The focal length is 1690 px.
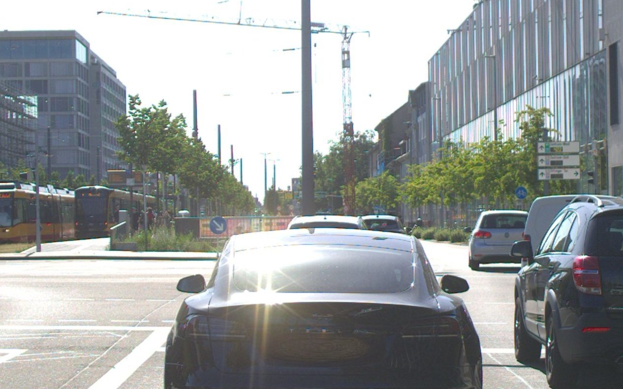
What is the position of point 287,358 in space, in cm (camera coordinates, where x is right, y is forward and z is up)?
(-13, 920, -88)

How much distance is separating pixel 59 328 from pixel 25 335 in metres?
0.92

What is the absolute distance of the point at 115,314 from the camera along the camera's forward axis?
79.7 ft

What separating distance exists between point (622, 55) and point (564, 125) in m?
4.20

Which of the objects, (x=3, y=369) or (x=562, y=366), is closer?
(x=562, y=366)

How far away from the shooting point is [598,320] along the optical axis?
14.2m

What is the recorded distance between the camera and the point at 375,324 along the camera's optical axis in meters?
9.53

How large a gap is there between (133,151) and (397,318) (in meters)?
57.2

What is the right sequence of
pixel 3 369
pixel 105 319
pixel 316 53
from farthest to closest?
pixel 316 53, pixel 105 319, pixel 3 369

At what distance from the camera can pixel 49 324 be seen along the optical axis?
22.1 m

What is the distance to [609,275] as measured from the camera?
14166 millimetres

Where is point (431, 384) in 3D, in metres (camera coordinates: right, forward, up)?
(0.67, 9.48, -1.06)

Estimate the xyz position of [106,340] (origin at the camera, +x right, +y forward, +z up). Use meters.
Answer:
(-2.42, 19.98, -1.72)

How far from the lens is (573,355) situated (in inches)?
568

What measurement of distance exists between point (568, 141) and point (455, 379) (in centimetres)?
6311

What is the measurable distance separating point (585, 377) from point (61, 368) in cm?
524

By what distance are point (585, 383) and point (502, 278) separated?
22.1m

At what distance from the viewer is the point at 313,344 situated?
9493 millimetres

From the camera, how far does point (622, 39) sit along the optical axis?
76982 mm

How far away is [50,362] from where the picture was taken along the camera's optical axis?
57.0 ft

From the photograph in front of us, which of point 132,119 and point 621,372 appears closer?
point 621,372

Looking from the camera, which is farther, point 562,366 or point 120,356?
point 120,356

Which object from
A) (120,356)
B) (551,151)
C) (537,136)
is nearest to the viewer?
(120,356)
